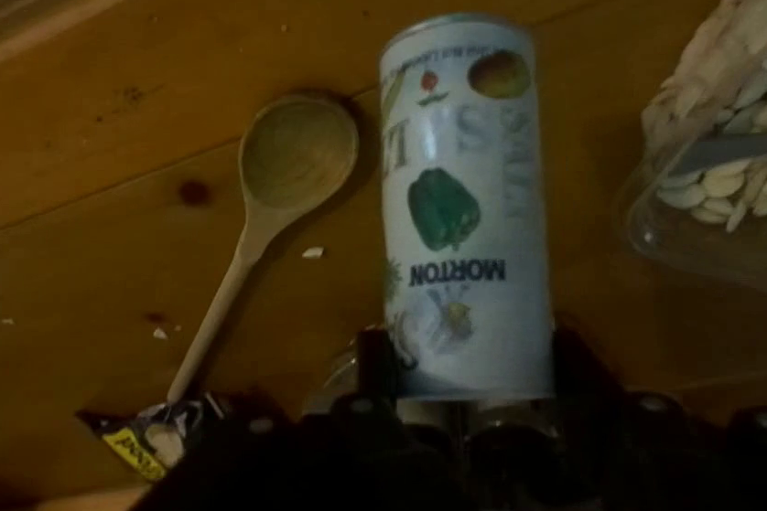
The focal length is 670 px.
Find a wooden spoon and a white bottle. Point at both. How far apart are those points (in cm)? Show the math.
Wooden spoon: at (284, 181), depth ≈ 33.9 cm
White bottle: at (465, 199), depth ≈ 15.0 cm
Difference across the image ≈ 6.8 cm
Depth difference = 33.9 - 15.0 = 18.9 cm
Total distance = √(difference across the image² + depth difference²) = √(6.8² + 18.9²) = 20.1 cm
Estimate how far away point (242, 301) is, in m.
0.427
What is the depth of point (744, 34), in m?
0.244
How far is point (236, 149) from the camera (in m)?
0.336
